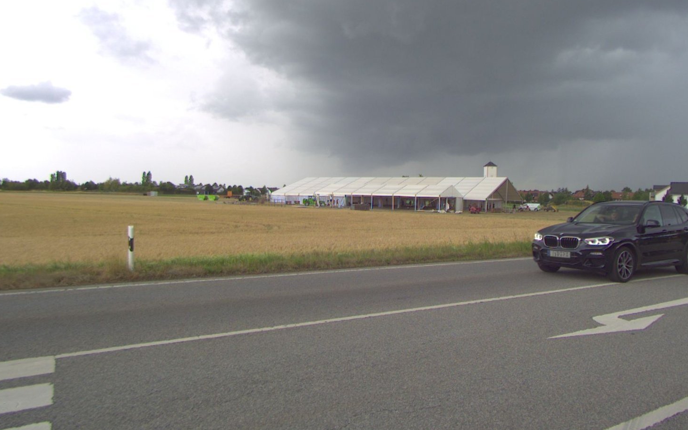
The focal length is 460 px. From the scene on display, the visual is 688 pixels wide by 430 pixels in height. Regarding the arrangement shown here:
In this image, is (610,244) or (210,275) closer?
(210,275)

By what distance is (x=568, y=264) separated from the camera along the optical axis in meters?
11.6

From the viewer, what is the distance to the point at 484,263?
11617mm

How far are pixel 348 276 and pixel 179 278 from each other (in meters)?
3.20

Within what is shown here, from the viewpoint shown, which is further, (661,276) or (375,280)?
(661,276)

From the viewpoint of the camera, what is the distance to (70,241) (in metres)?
15.1

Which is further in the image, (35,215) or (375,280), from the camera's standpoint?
(35,215)

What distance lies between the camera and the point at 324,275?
927 centimetres

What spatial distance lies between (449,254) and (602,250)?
3.89m

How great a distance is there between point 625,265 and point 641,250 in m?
0.44

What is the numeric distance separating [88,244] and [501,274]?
40.4 ft

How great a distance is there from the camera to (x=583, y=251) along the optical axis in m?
10.7

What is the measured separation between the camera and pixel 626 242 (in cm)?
1004

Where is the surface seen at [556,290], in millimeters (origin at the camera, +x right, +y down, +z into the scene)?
(3628, 1241, 8013)

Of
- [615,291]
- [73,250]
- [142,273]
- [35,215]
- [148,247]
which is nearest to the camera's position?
[615,291]

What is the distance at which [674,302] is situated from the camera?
23.6 feet

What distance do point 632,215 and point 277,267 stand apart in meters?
9.31

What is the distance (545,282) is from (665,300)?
1873mm

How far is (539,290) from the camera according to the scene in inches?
316

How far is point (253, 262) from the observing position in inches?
407

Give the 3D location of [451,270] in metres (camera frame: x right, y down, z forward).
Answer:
(2.37, 1.18, 10.39)

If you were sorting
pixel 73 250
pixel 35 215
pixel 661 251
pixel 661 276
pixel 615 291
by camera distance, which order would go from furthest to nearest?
pixel 35 215
pixel 73 250
pixel 661 251
pixel 661 276
pixel 615 291

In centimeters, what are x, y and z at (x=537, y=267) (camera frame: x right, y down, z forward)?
(451, 117, 1095)
